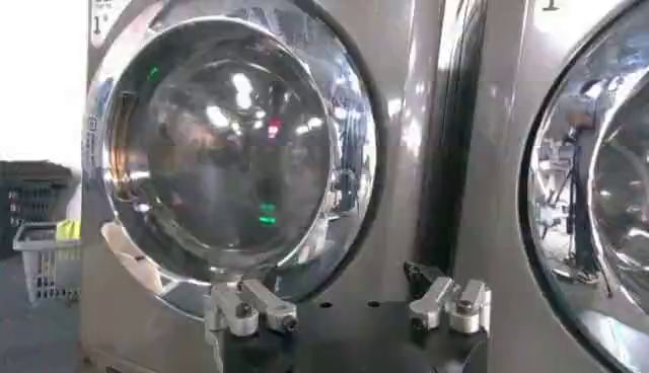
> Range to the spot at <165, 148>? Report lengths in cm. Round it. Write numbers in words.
Sixty-two centimetres
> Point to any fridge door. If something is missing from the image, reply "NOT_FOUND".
NOT_FOUND
